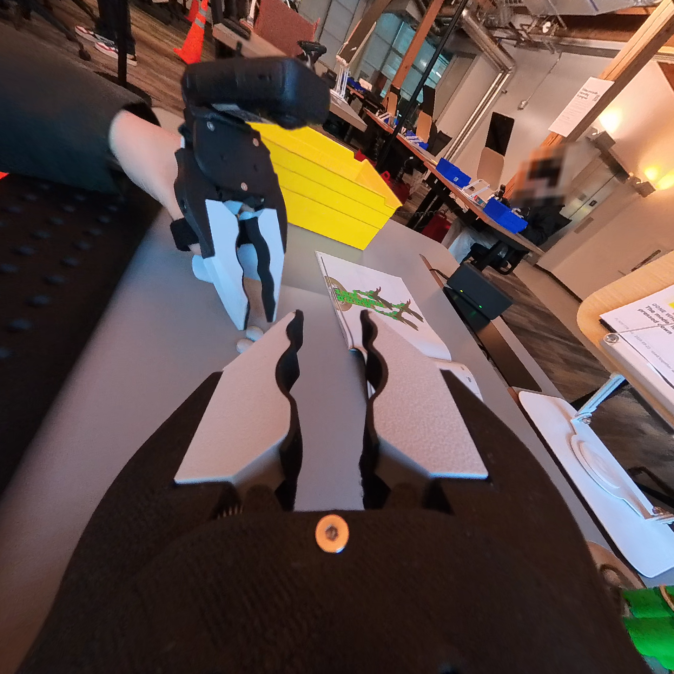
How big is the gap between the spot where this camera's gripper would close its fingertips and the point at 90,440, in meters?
0.153

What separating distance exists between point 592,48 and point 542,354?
5.211 m

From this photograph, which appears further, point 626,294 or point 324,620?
point 626,294

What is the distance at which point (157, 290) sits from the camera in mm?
247

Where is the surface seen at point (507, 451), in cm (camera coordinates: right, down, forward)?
(4.1, 2.8, 6.8)

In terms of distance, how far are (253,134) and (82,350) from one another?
0.205m

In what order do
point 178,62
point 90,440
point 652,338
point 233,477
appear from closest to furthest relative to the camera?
point 233,477
point 90,440
point 652,338
point 178,62

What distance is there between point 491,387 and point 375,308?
0.677 feet

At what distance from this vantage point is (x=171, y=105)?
8.364 feet

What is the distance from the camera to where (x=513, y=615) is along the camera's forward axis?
0.041m

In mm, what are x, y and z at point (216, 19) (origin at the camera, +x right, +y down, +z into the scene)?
(-580, -1529, 1361)

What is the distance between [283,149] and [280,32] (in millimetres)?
2664

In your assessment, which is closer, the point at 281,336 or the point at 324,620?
the point at 324,620

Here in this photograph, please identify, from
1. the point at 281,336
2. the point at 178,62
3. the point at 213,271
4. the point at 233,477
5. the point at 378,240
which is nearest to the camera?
the point at 233,477

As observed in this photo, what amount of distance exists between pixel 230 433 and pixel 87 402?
15.5 centimetres

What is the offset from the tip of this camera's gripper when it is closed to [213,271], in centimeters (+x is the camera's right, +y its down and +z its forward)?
(-9.4, -3.8, 6.6)

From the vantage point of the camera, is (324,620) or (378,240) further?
(378,240)

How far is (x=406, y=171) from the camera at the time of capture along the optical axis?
3.698m

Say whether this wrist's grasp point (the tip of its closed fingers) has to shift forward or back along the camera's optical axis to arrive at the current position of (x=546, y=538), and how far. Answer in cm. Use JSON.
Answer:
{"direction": "back", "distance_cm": 10.0}

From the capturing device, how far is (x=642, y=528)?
1.138ft

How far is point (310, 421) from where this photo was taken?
23.4 centimetres

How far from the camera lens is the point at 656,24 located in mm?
2242

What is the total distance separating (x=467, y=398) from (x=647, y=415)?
15.105 feet

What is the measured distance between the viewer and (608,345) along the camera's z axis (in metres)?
0.333

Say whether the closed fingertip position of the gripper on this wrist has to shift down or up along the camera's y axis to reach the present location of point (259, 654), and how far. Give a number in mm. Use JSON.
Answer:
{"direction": "down", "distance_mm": 56}

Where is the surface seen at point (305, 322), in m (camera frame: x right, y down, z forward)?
(-0.035, -0.017, 0.314)

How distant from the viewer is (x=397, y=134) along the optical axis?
311.1 cm
